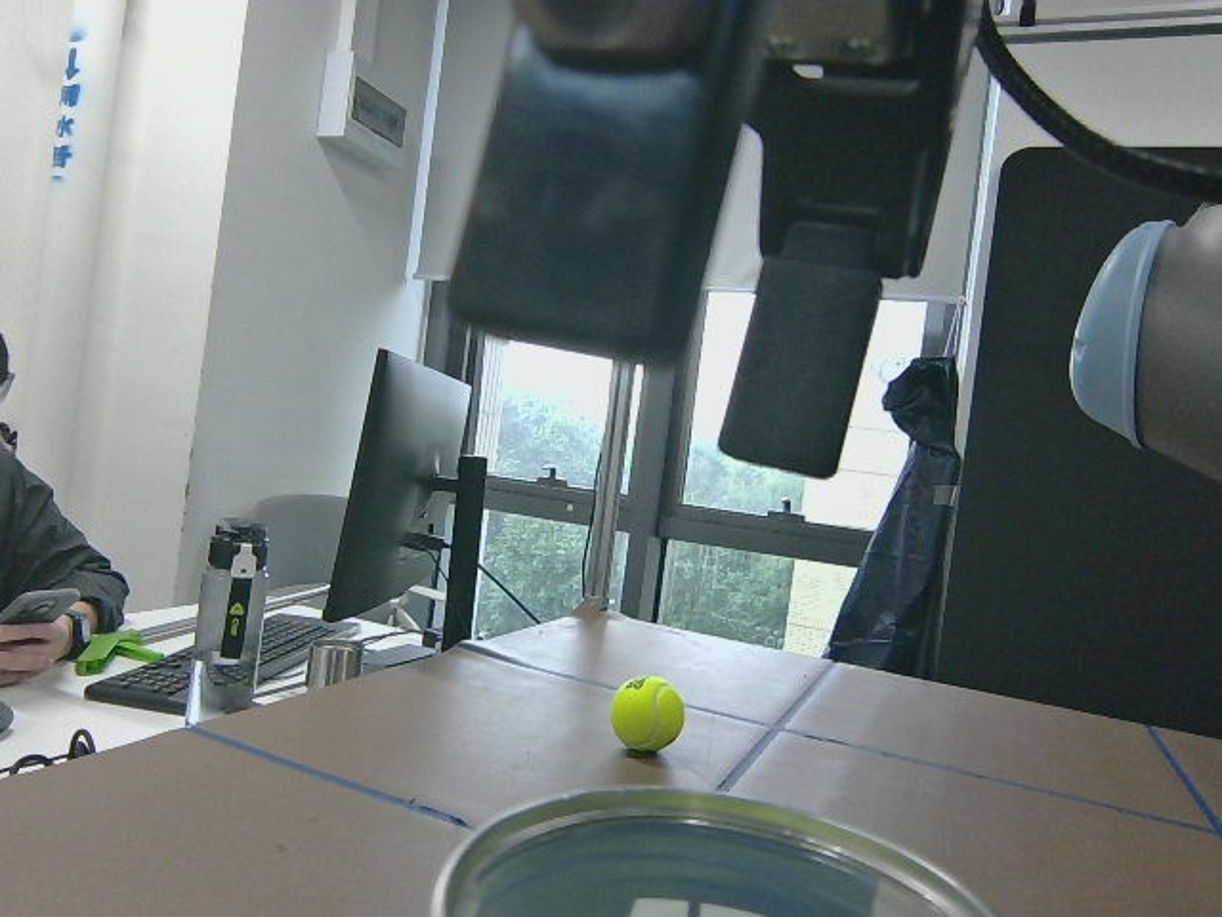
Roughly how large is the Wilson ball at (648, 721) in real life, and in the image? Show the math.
Physical size ≈ 6.4 cm
Edge pixels: (648, 677), (648, 751)
Size in pixels = 751 - 677 = 74 px
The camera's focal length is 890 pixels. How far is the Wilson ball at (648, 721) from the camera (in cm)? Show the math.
Distance from the camera = focal length × physical size / size in pixels = 890 × 6.4 / 74 = 77.0 cm
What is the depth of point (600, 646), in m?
1.196
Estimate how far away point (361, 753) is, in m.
0.707
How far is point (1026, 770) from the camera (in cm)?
88.6
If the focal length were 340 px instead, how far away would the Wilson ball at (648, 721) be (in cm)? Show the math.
Distance from the camera = focal length × physical size / size in pixels = 340 × 6.4 / 74 = 29.4 cm
